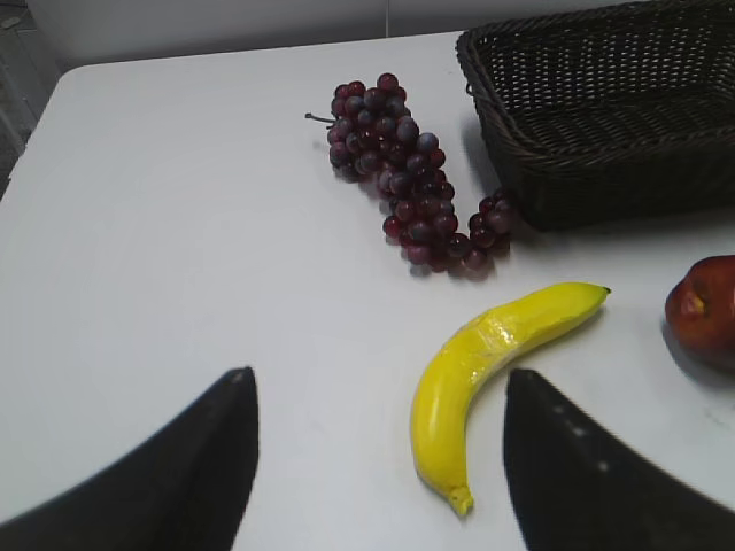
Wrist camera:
The Euclidean distance from the gripper fingertips to the banana @ 487,367 is 0.26 meters.
